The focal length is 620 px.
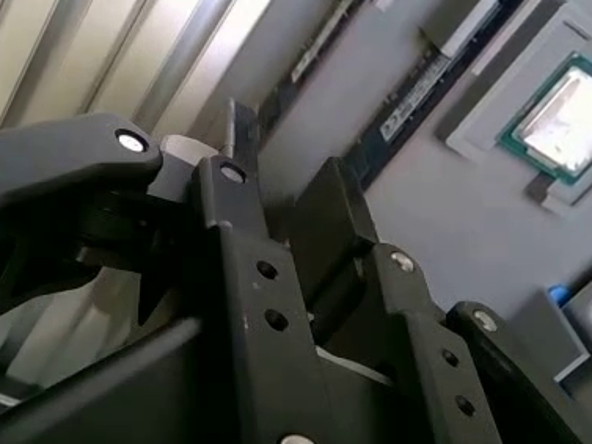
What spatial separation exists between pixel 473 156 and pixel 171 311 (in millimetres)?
148

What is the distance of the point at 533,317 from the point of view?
0.867ft

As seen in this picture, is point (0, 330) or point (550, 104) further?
point (0, 330)

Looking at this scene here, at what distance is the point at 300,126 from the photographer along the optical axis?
217 millimetres

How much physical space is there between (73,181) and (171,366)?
0.032m

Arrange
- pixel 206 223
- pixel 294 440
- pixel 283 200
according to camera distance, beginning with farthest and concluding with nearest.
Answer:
pixel 283 200 > pixel 206 223 > pixel 294 440

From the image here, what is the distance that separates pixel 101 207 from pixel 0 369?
22.0 cm

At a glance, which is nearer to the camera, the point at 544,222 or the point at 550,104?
the point at 550,104

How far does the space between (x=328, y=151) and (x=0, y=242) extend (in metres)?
0.154

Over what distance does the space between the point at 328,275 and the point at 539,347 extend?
159 mm

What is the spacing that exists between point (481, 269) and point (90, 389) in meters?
0.216

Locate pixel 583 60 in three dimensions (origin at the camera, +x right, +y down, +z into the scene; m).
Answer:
(0.092, -0.052, 0.202)

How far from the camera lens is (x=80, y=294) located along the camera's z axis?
10.17 inches

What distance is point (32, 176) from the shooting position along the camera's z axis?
82mm

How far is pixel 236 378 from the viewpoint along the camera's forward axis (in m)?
0.070

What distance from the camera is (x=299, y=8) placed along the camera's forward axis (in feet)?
0.642

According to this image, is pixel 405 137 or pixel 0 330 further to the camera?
pixel 0 330

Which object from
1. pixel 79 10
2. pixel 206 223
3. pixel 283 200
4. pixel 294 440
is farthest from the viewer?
pixel 283 200

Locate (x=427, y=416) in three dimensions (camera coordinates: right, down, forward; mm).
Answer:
(17, 25, 82)

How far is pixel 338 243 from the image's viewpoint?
13.1 centimetres

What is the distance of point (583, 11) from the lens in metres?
0.192

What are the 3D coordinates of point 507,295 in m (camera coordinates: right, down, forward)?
(0.088, 0.031, 0.269)

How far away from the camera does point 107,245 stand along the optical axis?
10.3 cm
